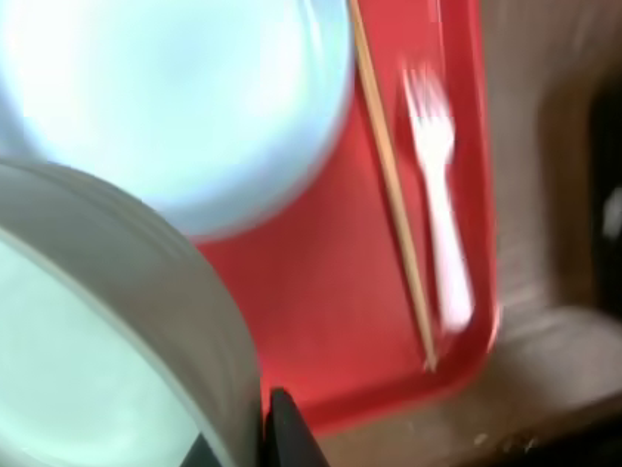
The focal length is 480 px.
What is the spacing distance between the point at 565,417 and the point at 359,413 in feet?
0.569

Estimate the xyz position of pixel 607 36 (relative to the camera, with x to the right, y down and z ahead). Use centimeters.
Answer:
(18.4, -12.3, 32.0)

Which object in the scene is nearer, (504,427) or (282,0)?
(282,0)

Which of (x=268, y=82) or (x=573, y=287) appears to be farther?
(x=573, y=287)

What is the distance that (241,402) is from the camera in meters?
0.077

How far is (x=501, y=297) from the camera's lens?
332 mm

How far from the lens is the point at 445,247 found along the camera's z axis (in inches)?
11.80

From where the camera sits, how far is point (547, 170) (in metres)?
0.325

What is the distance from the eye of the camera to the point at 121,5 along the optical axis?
226 millimetres

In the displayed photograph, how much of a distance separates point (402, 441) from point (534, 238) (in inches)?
6.34

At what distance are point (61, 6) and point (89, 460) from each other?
204 mm

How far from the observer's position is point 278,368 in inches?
11.32

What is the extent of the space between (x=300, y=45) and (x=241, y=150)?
0.063 meters

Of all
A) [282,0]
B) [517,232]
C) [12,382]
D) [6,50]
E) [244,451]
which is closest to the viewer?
[244,451]

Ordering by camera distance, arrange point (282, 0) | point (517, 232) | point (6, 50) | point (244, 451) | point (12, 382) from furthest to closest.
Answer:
1. point (517, 232)
2. point (282, 0)
3. point (6, 50)
4. point (12, 382)
5. point (244, 451)

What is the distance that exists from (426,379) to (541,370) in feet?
0.318

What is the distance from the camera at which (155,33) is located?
0.764ft

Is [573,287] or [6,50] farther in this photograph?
[573,287]

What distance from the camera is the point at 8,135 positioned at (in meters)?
0.214

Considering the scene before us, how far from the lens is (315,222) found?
278 millimetres

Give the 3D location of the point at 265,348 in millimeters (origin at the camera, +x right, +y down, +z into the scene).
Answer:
(-28, 68, 282)

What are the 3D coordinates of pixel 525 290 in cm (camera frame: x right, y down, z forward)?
(14.3, 3.8, 33.7)

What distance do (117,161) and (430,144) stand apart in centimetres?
17.3
